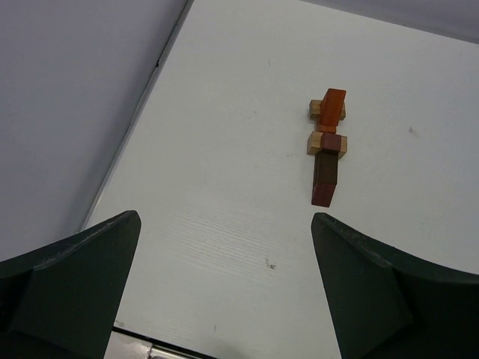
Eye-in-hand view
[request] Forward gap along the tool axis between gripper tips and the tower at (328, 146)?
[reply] About 25.9 centimeters.
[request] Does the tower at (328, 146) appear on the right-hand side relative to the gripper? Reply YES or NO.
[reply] YES.
